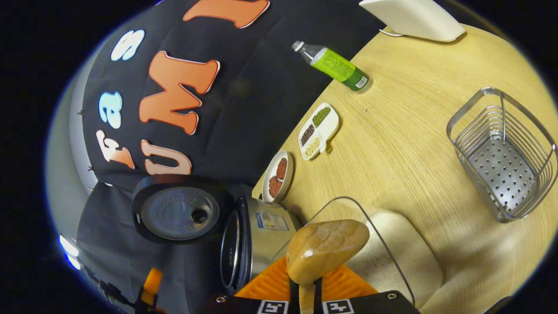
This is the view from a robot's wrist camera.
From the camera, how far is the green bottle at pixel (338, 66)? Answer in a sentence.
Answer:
Relative to the camera, the green bottle at pixel (338, 66) sits at a depth of 32.1 cm.
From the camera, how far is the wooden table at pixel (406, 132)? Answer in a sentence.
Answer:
Relative to the camera, the wooden table at pixel (406, 132) sits at a depth of 22.6 cm.
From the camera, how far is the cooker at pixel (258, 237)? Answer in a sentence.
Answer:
Relative to the camera, the cooker at pixel (258, 237) sits at a depth of 26.4 cm.
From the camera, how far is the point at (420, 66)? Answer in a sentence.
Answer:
Relative to the camera, the point at (420, 66) sits at a depth of 22.0 cm.
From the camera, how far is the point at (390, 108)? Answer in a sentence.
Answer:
Relative to the camera, the point at (390, 108) sits at a depth of 27.4 cm.
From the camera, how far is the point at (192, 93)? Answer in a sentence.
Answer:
Relative to the camera, the point at (192, 93) sits at a depth of 58.8 cm.
